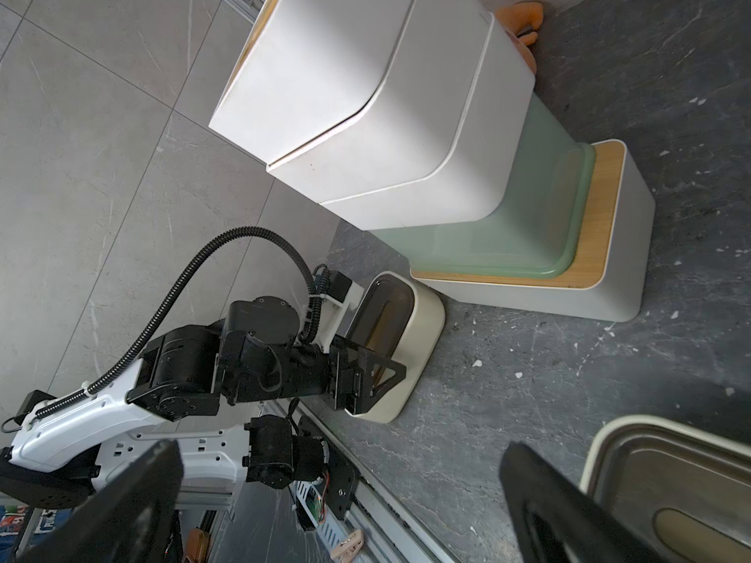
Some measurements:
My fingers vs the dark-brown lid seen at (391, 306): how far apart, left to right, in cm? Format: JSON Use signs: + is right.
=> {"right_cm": 6}
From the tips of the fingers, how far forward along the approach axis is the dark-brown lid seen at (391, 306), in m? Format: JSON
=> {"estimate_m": 0.34}
